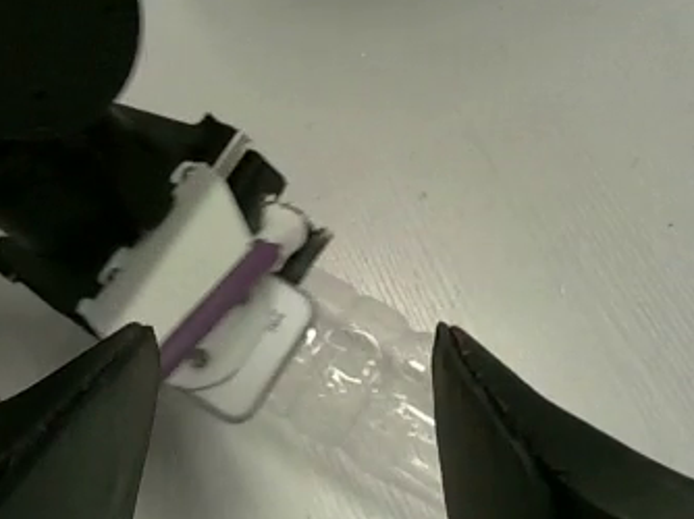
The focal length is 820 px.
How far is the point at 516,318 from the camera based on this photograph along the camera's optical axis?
0.40 metres

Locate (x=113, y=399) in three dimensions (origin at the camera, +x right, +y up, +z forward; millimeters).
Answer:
(-34, -21, 119)

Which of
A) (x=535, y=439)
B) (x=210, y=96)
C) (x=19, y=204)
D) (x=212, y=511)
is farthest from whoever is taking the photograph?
(x=210, y=96)

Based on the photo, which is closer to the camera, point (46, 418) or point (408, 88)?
point (46, 418)

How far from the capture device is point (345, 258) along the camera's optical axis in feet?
1.33

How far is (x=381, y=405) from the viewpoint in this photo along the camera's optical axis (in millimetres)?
379

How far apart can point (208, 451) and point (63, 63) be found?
22.8 cm

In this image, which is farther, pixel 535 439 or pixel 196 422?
pixel 196 422

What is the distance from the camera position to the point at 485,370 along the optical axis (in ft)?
0.40

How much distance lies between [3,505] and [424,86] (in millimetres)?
393

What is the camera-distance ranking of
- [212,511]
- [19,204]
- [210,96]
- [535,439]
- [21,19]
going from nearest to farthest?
[535,439]
[21,19]
[19,204]
[212,511]
[210,96]

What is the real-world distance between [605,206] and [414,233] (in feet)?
0.33

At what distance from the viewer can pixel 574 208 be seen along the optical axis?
1.384 ft

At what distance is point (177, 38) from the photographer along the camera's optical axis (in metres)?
0.45

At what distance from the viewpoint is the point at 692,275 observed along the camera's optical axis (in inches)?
16.20

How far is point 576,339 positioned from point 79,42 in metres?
0.29

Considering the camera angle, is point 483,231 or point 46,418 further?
point 483,231

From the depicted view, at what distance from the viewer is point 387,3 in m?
0.47

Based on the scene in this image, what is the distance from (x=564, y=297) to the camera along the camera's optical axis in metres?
0.40

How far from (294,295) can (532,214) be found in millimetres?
224

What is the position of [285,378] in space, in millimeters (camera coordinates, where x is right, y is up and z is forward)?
(-29, -56, 381)

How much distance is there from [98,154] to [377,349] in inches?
7.26

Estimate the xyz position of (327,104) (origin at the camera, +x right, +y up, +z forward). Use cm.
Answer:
(-1.1, 8.3, 43.7)
